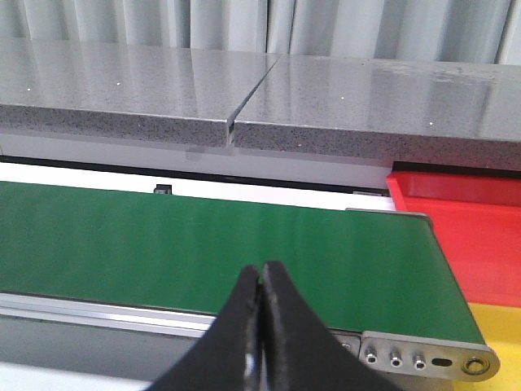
Question: Which way — left or right — should the gripper slide to line up with the green conveyor belt at column 371, row 270?
Answer: Right

Question: The green conveyor belt at column 371, row 270 is fixed in place; which horizontal direction should the yellow tray at column 500, row 322 be shifted to reach it?
Answer: Left

